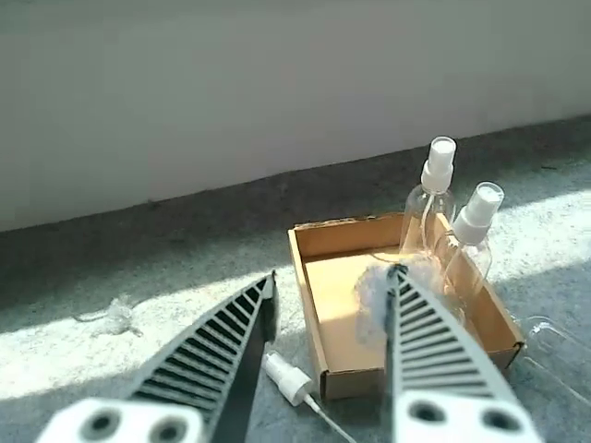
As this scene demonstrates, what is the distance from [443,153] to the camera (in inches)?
12.23

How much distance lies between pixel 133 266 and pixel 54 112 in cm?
17.1

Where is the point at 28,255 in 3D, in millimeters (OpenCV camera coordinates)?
(-288, 37, 451)

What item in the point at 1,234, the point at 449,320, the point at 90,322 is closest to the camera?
the point at 449,320

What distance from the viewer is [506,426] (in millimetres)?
71

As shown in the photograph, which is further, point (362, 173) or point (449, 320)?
point (362, 173)

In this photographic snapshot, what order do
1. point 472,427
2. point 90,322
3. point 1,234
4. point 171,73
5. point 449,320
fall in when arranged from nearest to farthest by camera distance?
point 472,427 → point 449,320 → point 90,322 → point 171,73 → point 1,234

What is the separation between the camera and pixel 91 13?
0.364 meters

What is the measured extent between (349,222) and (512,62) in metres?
0.322

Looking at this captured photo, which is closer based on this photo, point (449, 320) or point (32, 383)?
point (449, 320)

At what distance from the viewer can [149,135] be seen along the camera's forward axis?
457mm

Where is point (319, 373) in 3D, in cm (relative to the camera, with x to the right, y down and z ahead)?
(1.8, 10.9, 29.8)

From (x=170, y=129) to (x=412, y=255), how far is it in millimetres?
289

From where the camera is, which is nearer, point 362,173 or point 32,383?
point 32,383

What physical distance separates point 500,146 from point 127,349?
51.5cm

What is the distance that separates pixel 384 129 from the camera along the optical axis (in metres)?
0.541

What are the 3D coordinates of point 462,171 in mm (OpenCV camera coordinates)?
(210, -62, 527)

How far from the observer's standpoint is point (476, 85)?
536 millimetres

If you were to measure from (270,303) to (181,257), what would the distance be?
0.338 meters

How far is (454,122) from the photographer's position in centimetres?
56.6

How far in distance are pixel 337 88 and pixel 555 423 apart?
378 mm

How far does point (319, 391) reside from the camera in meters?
0.325

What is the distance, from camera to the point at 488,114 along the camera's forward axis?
0.574 m
